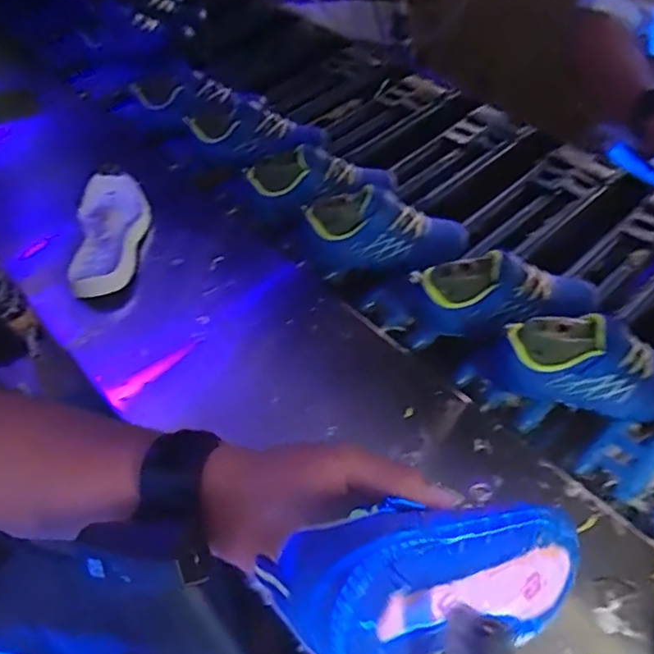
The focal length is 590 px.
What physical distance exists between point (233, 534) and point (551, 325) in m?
0.338

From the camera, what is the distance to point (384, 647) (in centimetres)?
23.5

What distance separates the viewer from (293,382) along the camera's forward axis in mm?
563

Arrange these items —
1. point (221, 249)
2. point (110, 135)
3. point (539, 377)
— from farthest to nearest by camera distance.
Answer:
1. point (110, 135)
2. point (221, 249)
3. point (539, 377)

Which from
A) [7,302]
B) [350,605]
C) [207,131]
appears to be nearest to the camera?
[350,605]

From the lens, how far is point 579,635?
1.330ft

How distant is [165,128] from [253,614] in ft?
2.291

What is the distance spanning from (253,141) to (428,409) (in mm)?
457

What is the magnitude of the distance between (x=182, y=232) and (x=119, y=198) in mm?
92

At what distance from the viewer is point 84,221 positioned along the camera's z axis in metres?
0.717

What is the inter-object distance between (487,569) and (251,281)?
17.67 inches

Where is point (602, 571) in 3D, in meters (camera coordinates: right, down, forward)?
(0.206, 0.182, 0.428)

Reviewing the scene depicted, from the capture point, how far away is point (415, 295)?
2.101 feet

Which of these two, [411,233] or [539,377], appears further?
[411,233]

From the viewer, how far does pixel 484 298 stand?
0.581 meters

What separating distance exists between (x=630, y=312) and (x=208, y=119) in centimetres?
57.8

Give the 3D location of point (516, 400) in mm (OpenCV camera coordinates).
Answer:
(185, 71, 567)

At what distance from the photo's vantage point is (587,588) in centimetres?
42.2

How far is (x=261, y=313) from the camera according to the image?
2.060 ft

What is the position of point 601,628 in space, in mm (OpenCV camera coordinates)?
(195, 215, 407)

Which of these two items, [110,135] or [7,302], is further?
[110,135]

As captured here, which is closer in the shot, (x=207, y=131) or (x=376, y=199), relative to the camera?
(x=376, y=199)

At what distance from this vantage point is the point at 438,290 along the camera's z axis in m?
0.592
